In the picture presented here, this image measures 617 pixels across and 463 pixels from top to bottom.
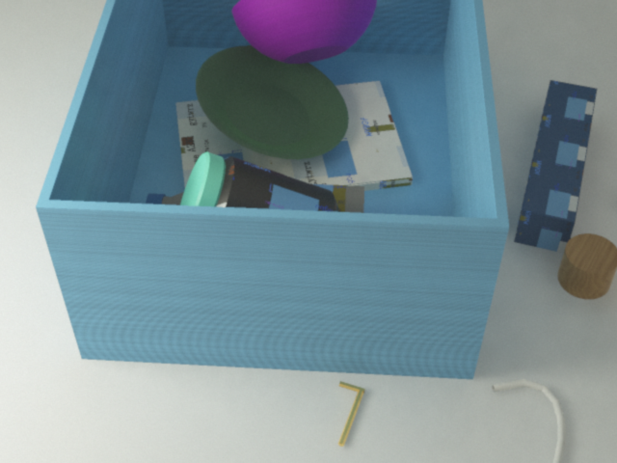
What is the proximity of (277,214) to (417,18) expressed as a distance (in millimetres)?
423

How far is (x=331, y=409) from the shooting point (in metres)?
0.700

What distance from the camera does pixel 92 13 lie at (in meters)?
1.035

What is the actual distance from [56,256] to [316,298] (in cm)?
18.0

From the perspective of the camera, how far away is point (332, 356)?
707 millimetres

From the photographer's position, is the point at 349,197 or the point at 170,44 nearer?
the point at 349,197

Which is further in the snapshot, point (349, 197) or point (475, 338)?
point (349, 197)

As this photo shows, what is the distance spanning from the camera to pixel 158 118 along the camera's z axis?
2.999 ft

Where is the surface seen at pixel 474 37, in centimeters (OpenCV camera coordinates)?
(12.9, -15.1, 74.1)

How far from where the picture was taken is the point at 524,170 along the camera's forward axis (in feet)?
2.857

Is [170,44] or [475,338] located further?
[170,44]

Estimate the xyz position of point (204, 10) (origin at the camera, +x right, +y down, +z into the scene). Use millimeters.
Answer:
(-105, -223, 954)

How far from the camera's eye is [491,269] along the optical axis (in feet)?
2.045

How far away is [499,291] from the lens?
775 millimetres

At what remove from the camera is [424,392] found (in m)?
0.711

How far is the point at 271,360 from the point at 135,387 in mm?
105

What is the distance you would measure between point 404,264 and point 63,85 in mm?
482
